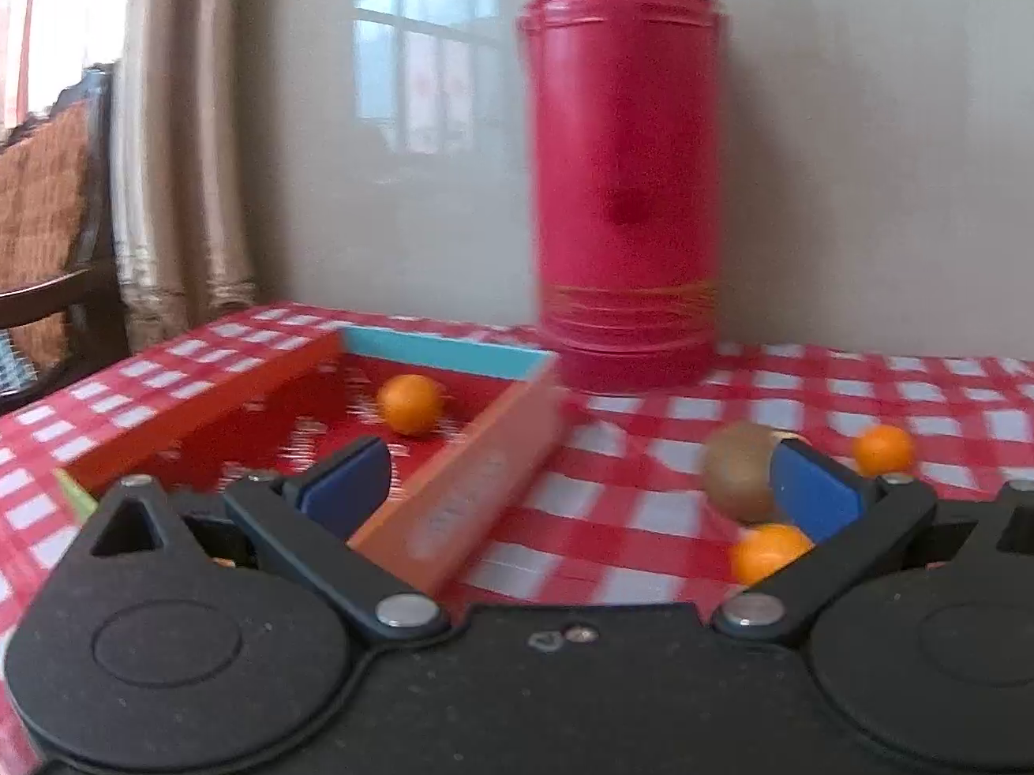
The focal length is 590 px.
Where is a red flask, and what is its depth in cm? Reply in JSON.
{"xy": [621, 29], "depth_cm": 33.2}
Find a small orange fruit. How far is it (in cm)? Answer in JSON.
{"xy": [884, 450], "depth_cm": 29.2}
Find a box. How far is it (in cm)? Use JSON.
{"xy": [283, 414], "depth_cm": 35.1}
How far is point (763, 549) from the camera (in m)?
0.220
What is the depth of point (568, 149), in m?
0.401
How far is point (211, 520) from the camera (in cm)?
7.6
